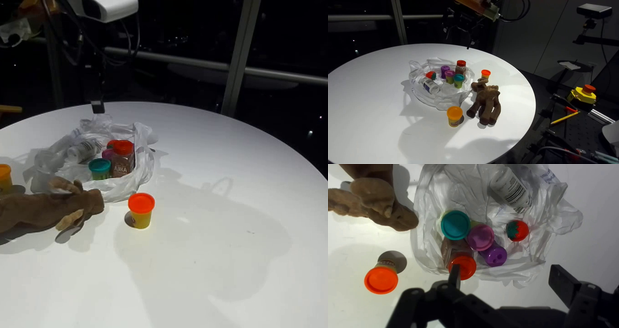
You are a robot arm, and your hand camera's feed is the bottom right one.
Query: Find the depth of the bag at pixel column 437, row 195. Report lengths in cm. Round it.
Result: 30 cm.
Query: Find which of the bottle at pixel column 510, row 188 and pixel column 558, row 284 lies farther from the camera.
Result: The bottle at pixel column 510, row 188.
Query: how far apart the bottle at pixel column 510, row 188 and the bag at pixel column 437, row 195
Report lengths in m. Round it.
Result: 0.13 m.
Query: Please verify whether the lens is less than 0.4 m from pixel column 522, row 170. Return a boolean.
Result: True
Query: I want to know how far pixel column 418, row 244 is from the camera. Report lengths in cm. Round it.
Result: 30 cm.
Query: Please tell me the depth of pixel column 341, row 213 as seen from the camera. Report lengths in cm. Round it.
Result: 23 cm.
